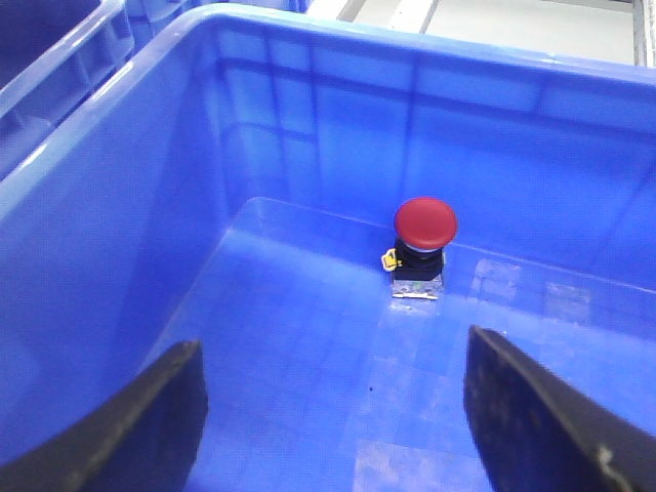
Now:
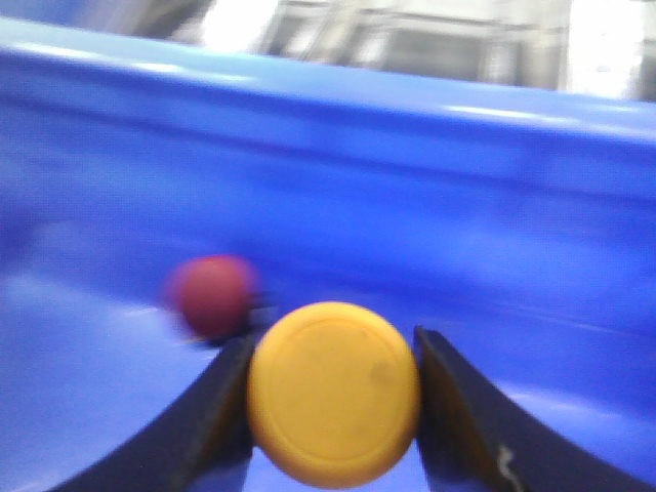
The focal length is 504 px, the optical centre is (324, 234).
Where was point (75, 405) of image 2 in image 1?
[285, 319]
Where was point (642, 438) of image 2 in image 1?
out of view
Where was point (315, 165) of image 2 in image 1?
[526, 126]
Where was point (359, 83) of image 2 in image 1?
[579, 62]
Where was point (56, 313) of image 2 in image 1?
[267, 256]
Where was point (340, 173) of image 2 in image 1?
[543, 133]
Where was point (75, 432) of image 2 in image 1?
[286, 337]
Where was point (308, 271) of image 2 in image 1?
[465, 243]
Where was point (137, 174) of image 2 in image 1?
[373, 141]
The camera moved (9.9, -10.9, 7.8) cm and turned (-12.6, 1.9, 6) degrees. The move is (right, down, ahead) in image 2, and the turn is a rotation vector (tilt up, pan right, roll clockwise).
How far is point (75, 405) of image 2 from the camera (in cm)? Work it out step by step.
Same point in image 1: (285, 319)
Lens distortion: small
Without the rotation = (285, 319) rotated by (12.6, -1.9, -6) degrees = (272, 212)
Shift in x = 272 − 75 = 197 px
Pixels from centre = 272 − 324 = -52 px
Depth = (focal length × move right − pixels from centre × move ahead) / shift = (504 × 9.9 − (-52) × 7.8) / 197 = (4989.6 − (-405.6)) / 197 = 5395.2 / 197 = 27.4 cm
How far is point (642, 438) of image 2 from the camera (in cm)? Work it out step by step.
Same point in image 1: out of view, so can't triangulate
Depth ≈ 25.1 cm
